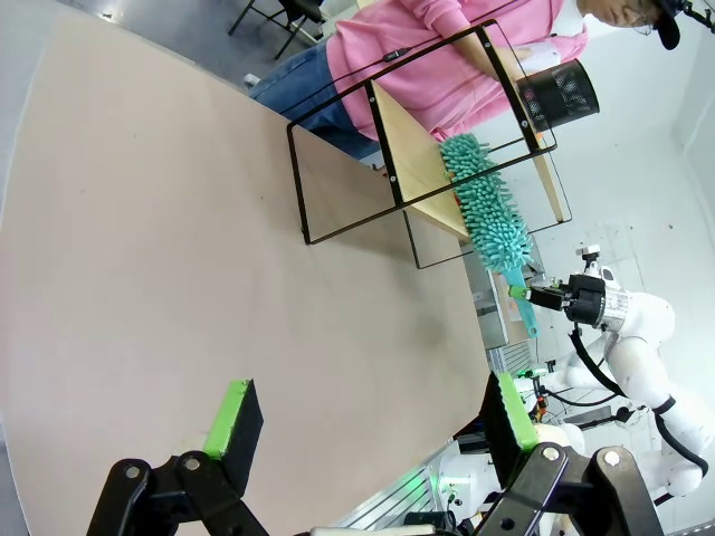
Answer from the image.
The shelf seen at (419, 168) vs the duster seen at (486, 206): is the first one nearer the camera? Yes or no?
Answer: Yes
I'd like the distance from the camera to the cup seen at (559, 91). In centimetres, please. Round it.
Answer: 44cm
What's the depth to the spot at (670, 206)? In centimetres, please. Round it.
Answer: 319cm
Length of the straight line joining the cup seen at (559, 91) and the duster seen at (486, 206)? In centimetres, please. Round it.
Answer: 27cm
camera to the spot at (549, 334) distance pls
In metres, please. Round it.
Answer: 3.84m
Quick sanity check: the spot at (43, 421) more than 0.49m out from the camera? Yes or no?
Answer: No
